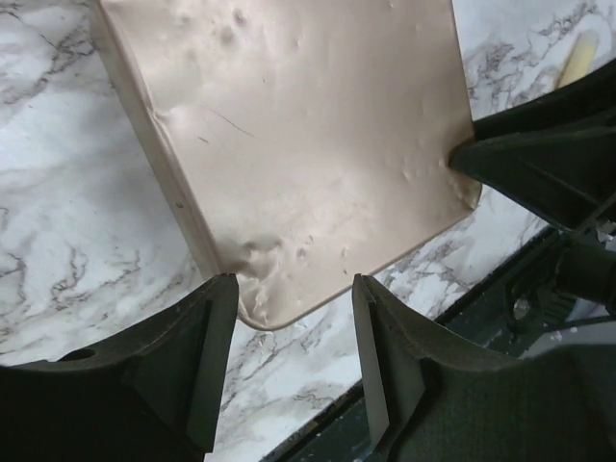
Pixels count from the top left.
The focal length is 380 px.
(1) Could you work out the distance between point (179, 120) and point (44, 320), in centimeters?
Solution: 14.0 centimeters
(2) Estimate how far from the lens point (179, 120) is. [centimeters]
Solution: 15.7 centimeters
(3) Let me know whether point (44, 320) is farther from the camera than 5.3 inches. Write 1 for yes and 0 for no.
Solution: 1
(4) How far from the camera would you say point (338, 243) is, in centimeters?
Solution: 20.7 centimeters
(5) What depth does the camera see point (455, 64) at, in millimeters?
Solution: 224 millimeters
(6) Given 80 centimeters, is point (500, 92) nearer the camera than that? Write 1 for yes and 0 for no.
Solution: 1
